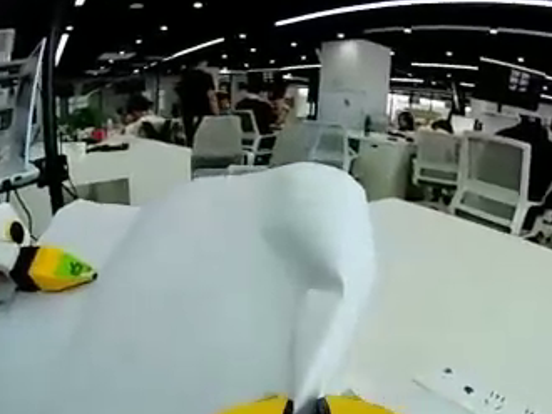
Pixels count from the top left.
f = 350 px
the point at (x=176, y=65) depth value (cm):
574
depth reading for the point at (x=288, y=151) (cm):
233
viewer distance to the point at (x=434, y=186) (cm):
330
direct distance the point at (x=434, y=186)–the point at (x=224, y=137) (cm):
210
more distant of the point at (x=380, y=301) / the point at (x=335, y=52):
point at (x=335, y=52)
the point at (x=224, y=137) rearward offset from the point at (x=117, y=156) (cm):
139
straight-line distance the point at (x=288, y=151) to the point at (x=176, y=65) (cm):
444
